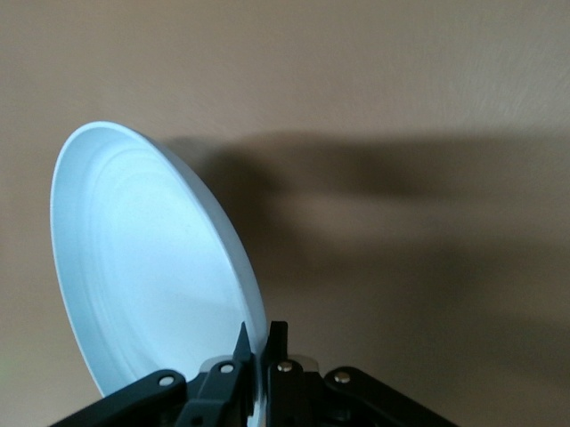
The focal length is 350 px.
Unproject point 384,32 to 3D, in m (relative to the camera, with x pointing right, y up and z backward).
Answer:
(0.046, 0.088, -0.164)

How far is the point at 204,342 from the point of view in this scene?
0.209 meters

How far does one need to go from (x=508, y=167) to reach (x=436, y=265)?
0.185ft

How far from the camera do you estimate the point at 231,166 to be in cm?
22.4

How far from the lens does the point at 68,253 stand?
242mm

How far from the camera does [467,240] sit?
165 mm

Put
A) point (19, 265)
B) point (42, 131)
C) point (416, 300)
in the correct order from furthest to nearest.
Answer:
point (19, 265)
point (42, 131)
point (416, 300)

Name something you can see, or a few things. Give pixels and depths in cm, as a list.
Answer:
- blue plate (152, 267): 21.9 cm

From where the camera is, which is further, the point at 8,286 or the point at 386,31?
the point at 8,286

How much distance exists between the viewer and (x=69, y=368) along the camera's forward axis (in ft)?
1.302

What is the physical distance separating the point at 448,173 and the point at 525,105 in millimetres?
40

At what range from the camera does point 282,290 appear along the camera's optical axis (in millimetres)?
223

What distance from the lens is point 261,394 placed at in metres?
0.131

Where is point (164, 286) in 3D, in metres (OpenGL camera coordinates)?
(-0.078, -0.045, -0.219)

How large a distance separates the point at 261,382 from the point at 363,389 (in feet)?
0.147

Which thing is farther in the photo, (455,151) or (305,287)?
(305,287)

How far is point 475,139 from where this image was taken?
15.5 cm

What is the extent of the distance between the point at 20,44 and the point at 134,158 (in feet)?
0.765
